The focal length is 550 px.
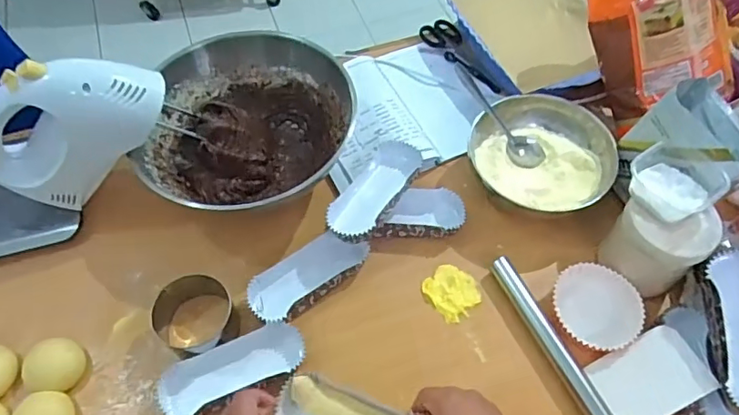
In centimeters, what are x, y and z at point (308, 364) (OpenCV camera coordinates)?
(-6.6, 16.8, 58.5)

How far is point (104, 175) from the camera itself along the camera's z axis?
62.8 centimetres

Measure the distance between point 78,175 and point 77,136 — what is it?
0.180ft

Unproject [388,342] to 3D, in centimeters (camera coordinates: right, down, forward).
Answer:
(2.1, 14.9, 60.3)

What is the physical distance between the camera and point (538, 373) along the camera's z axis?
565 mm

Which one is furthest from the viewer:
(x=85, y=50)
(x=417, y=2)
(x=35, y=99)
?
(x=417, y=2)

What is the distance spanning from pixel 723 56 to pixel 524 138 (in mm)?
273

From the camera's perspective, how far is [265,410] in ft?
1.744

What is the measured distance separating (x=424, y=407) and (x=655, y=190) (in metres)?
0.315

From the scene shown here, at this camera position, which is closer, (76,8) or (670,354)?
(670,354)

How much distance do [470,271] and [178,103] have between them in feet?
1.400

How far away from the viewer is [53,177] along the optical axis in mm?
601

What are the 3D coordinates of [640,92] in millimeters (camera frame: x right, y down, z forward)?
(338, -144, 683)

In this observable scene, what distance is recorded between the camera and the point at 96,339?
59.6cm

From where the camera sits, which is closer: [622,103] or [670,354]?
[670,354]

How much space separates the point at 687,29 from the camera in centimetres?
64.2

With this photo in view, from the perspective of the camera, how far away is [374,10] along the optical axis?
80.20 inches

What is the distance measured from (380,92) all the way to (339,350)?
36.4 cm

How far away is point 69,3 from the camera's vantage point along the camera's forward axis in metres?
2.008

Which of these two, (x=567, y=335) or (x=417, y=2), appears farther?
(x=417, y=2)

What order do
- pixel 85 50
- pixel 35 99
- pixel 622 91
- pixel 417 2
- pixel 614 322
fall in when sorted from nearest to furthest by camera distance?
pixel 35 99 → pixel 614 322 → pixel 622 91 → pixel 85 50 → pixel 417 2

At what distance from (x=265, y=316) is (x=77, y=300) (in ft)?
0.717

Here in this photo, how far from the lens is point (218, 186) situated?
67.3 centimetres
